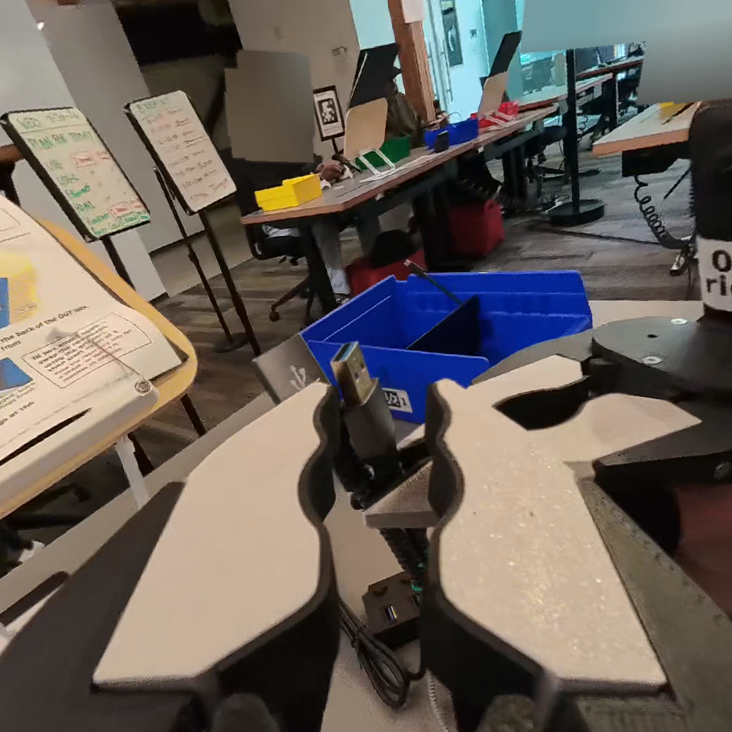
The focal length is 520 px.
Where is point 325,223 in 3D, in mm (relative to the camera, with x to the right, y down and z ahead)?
(-200, -710, 2780)

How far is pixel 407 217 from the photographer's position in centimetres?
378.0

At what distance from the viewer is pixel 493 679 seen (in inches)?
2.43

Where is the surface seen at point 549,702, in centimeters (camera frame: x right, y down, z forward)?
(2.2, 4.0, 5.6)

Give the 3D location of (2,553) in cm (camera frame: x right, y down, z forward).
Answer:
(-116.8, 61.0, 164.0)

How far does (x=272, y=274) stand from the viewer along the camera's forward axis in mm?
4913

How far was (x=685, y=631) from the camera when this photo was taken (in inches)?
2.46

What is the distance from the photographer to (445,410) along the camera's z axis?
4.42 inches

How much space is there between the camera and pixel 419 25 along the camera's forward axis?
4.414 m

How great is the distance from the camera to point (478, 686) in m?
0.064

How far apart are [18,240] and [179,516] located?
1.633ft

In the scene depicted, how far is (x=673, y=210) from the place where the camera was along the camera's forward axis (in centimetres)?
340.6

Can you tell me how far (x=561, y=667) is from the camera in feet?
0.191
